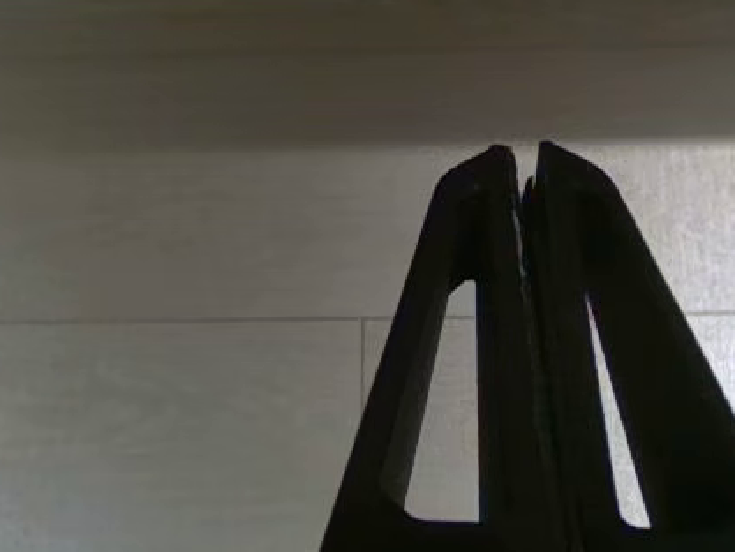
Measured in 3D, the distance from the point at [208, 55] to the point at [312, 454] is 11 in.
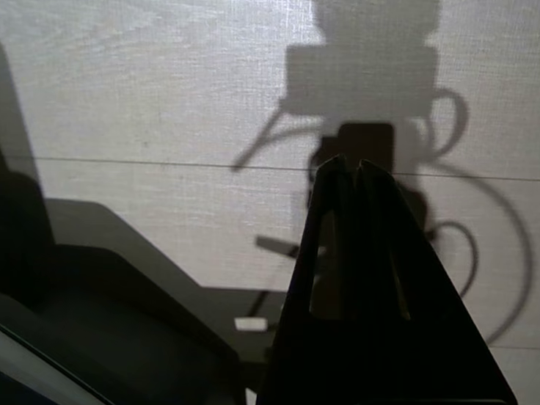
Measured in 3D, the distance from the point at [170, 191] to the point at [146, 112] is 3 in.
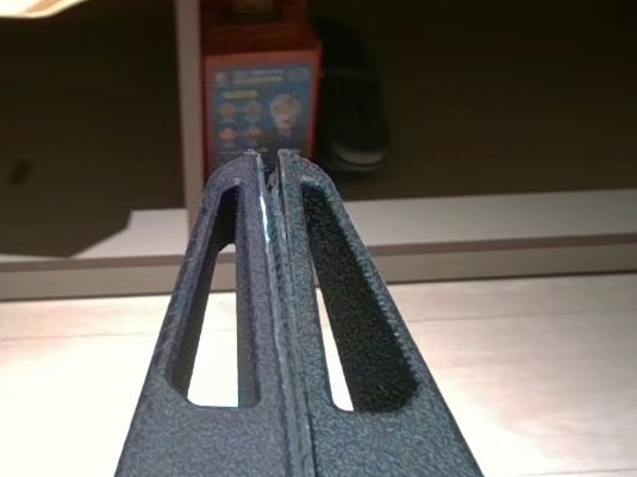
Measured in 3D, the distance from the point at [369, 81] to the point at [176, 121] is 10 in.
